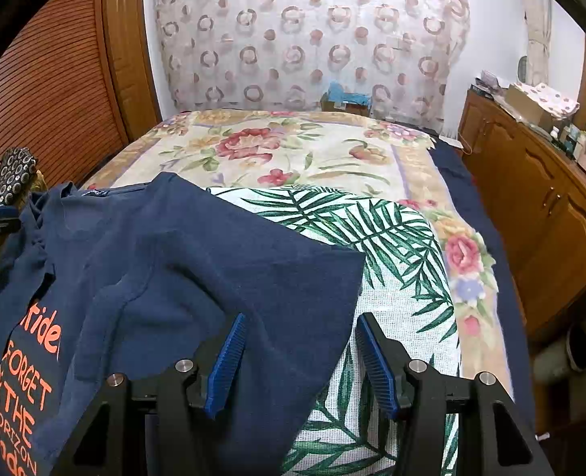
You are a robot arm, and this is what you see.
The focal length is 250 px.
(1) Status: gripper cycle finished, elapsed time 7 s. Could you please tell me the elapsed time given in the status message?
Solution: 7 seconds
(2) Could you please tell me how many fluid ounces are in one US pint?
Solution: 16 US fluid ounces
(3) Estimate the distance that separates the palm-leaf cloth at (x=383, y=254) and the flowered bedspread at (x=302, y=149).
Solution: 74.8 cm
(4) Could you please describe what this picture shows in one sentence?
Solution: A gripper with blue-padded fingers is held over a bed with a floral cover, where a dark navy cloth partly covers a white cloth with a green leaf pattern, with wooden cabinets to the right.
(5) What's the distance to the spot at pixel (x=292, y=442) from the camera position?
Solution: 9.1 cm
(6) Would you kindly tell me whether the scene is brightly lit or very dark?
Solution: Brightly lit
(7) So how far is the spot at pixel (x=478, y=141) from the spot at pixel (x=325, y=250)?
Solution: 166.7 cm
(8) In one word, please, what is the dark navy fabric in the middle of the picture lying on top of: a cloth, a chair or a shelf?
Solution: Cloth
